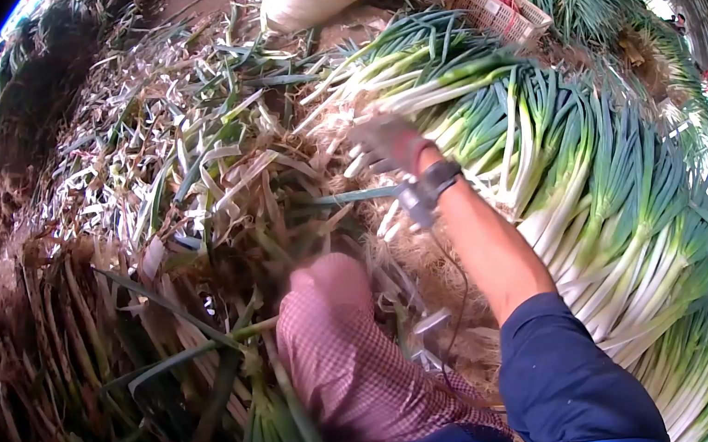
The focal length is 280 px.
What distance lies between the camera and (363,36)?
1.128 m

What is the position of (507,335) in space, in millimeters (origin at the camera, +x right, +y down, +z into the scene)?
(155, 114, 239)

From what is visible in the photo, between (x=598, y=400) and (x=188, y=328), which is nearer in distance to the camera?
(x=598, y=400)

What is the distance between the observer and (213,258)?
2.083 feet

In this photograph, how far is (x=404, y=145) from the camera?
0.358 m

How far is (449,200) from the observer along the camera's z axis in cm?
33.1

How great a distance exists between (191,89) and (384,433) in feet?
4.040

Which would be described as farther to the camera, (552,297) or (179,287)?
(179,287)

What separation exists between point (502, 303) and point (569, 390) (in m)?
0.137

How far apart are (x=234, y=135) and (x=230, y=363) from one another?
62.9 centimetres

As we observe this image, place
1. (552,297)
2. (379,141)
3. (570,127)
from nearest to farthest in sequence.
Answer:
(552,297) < (379,141) < (570,127)

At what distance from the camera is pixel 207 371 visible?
426 mm

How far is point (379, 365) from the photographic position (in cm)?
34.7

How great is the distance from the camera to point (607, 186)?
456mm

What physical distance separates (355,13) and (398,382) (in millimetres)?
1460

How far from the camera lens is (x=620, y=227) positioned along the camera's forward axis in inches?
17.15

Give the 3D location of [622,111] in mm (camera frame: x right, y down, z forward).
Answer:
(756, -350, 492)

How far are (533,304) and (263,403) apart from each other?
45.9 cm

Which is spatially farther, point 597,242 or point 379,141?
point 597,242

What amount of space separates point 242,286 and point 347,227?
33.7 centimetres

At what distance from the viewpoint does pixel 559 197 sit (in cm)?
52.3

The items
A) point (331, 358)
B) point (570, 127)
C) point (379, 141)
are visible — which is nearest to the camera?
point (331, 358)

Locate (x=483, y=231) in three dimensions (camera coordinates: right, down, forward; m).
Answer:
(0.140, 0.010, 0.285)
